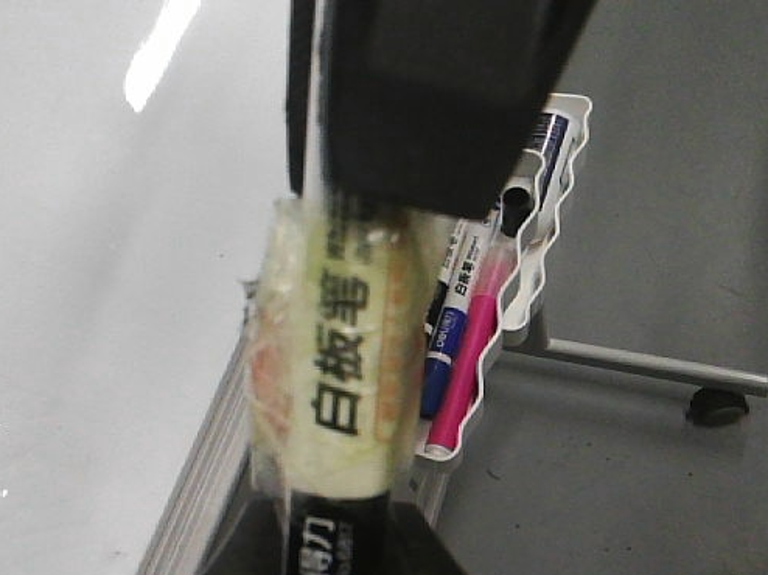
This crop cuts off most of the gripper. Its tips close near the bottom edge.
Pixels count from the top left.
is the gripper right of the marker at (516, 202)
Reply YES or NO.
NO
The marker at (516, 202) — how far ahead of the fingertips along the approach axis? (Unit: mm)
around 370 mm
